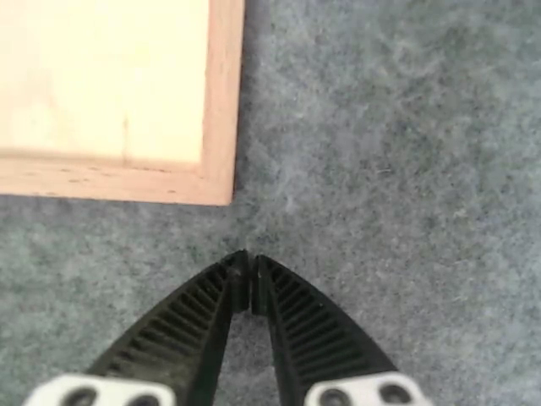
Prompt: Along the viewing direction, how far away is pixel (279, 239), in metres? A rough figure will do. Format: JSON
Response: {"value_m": 0.12}

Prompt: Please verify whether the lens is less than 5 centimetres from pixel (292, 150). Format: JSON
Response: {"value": false}

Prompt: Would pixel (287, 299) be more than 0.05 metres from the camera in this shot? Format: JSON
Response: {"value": true}

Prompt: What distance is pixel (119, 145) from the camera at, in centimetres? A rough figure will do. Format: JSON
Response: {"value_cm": 11}

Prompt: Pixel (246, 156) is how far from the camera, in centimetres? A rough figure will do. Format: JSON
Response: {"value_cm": 12}

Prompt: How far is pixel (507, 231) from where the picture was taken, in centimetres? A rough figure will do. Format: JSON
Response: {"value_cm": 13}

